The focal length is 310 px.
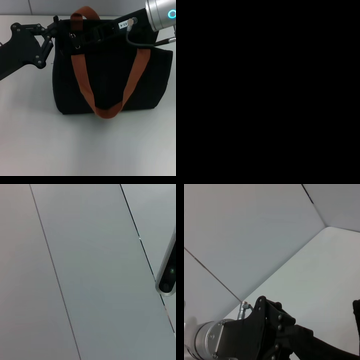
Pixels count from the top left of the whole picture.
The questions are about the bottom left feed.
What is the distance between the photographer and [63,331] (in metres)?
0.557

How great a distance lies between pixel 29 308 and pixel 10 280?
0.054 meters

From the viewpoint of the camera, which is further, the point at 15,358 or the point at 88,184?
the point at 88,184

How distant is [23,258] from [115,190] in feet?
1.547

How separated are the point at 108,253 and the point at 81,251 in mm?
103

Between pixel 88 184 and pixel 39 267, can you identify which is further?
pixel 88 184

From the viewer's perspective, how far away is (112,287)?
72.7 cm

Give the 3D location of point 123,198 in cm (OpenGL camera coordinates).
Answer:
(10.7, 22.4, -93.8)

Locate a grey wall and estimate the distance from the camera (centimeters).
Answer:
[52,276], 58.7 centimeters

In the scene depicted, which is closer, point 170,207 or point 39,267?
point 39,267

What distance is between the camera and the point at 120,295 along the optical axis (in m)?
0.738

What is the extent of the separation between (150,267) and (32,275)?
452 mm

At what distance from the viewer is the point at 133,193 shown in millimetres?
923

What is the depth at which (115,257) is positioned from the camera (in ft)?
2.567

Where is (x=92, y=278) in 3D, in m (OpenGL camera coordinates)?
(0.011, -0.015, -0.680)

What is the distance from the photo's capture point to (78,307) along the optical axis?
611 millimetres

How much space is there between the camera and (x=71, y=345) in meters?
0.559

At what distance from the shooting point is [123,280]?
772 millimetres
